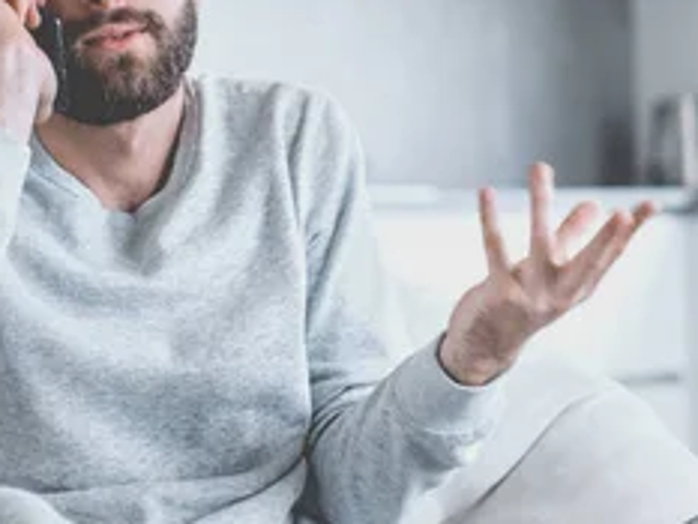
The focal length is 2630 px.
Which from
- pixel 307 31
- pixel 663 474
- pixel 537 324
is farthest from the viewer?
pixel 307 31

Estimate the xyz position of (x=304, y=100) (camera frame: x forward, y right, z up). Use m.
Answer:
(2.49, -0.04, 0.15)

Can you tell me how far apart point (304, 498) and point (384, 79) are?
11.1ft

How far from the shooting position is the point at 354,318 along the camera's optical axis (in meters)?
2.42

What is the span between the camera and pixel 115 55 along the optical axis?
2283 millimetres

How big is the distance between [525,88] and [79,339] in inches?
153

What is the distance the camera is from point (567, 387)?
279 centimetres

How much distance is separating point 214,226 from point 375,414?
0.76 feet

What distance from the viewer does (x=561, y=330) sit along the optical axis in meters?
5.27

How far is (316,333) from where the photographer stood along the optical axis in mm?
2400

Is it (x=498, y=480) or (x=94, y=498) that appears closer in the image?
(x=94, y=498)

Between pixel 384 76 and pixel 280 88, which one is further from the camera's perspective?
pixel 384 76

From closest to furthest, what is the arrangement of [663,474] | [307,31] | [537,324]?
[537,324]
[663,474]
[307,31]

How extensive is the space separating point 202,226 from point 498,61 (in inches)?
144

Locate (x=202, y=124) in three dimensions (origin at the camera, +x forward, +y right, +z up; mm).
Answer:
(2432, -136, 127)

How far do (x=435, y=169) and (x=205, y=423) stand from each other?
3.58m

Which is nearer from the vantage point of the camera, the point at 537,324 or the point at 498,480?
the point at 537,324

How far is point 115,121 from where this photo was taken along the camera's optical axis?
7.55 feet

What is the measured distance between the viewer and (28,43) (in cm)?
219

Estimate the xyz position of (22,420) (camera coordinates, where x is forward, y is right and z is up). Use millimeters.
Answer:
(2196, -271, -132)

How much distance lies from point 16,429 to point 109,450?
79 millimetres

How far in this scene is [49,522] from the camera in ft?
5.87

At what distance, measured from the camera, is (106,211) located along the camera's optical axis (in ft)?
7.69
